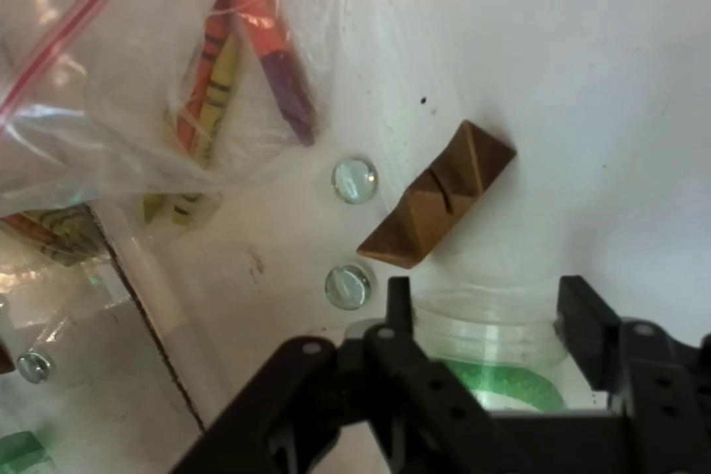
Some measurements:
- Could you tell me the width of the carved brown wooden block @ (440, 198)? Round it.
- About 2 cm.
- Of the two, the carved brown wooden block @ (440, 198) and the curved green marking @ (501, 378), which one is farther back?
- My answer is the curved green marking.
- What's the physical length of the carved brown wooden block @ (440, 198)? Round it.
- I'd say 6 cm.
